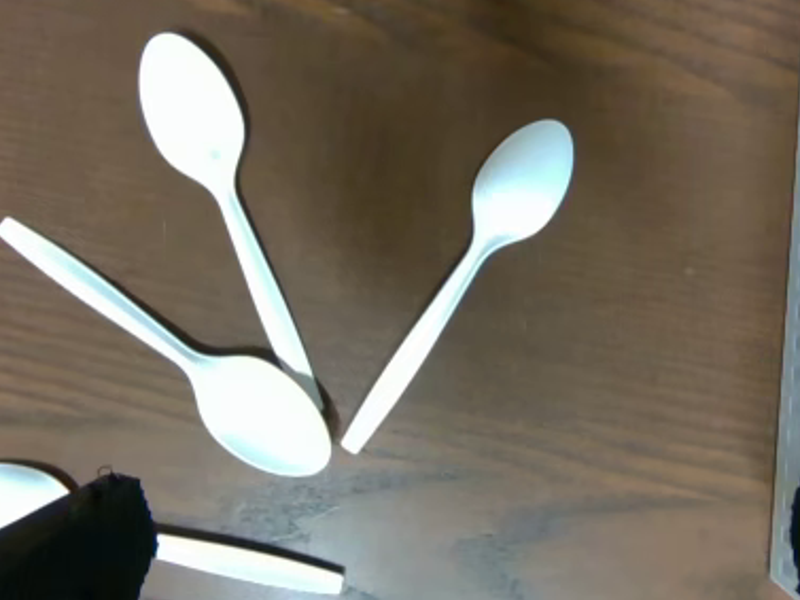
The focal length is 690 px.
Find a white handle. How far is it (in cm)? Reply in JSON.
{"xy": [60, 266], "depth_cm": 28.5}
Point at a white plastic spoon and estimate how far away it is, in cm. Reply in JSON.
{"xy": [523, 183], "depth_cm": 30.3}
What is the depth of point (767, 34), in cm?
32.4
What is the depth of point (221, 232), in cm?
29.3
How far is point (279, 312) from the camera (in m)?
0.291
